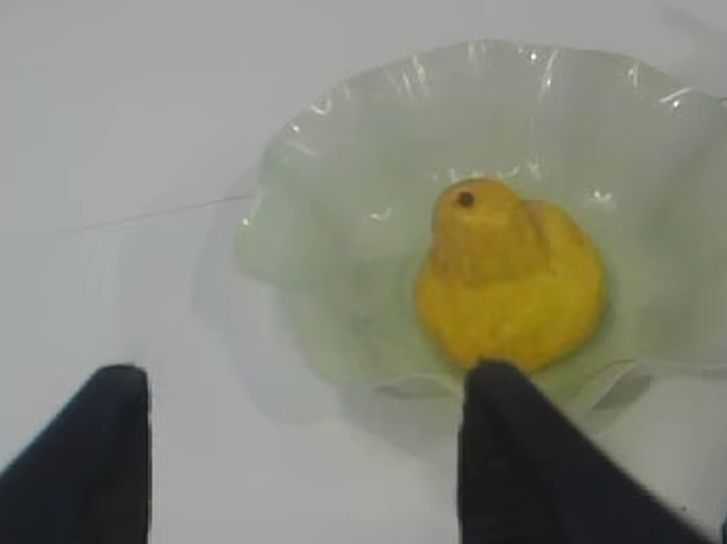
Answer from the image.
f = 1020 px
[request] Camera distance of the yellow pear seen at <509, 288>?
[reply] 38.8 cm
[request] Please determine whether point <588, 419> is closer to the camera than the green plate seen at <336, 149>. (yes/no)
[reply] Yes
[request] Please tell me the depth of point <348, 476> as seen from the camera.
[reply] 40.4 cm
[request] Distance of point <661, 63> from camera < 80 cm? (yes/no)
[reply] Yes
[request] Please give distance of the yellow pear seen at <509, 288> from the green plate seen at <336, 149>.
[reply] 12.8 cm
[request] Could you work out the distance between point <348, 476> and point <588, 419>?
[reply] 9.5 cm
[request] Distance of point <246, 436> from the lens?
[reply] 42.0 cm
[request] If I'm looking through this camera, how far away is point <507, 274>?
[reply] 38.6 cm
